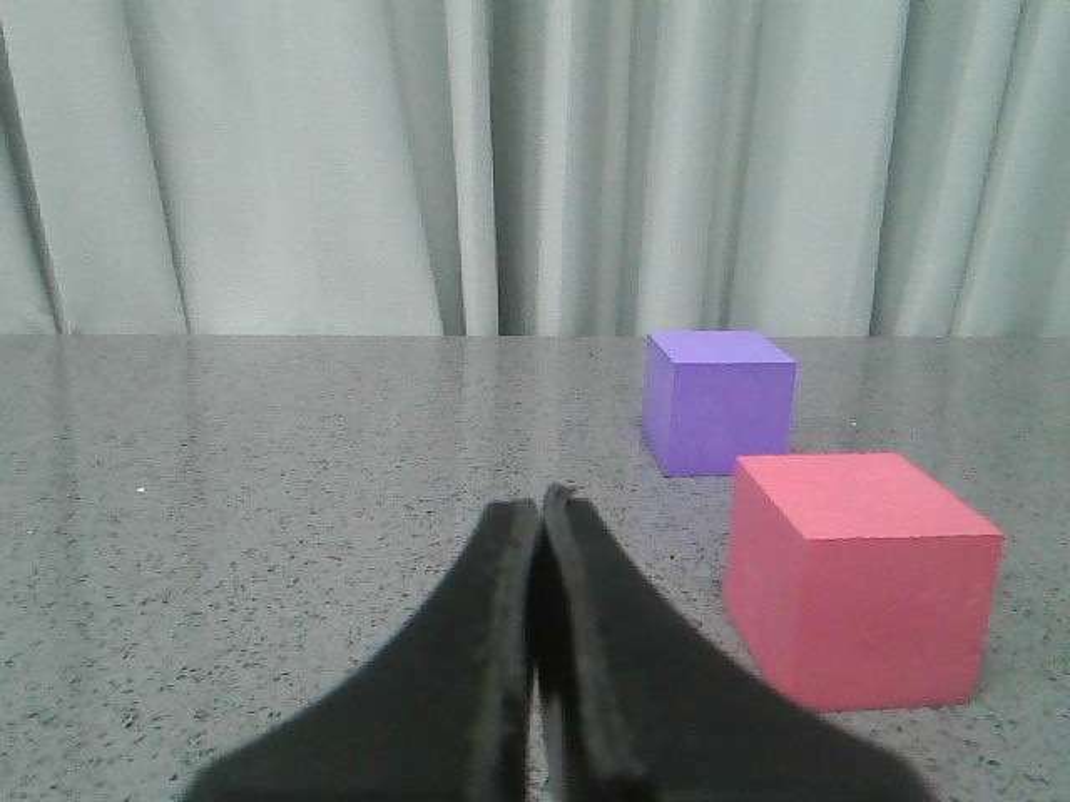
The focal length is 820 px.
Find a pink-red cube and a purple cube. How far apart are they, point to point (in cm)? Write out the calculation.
Pink-red cube: pixel (860, 583), depth: about 23.7 cm
Purple cube: pixel (719, 396), depth: about 39.8 cm
Gap in the image plane: about 4.8 cm
Depth gap = 39.8 - 23.7 = 16.1 cm
Straight-line distance = sqrt(gap in the image plane^2 + depth gap^2) = sqrt(4.8^2 + 16.1^2) = 16.8 cm
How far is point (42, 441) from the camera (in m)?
0.44
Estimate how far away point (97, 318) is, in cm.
63.7
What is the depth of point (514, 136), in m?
0.64
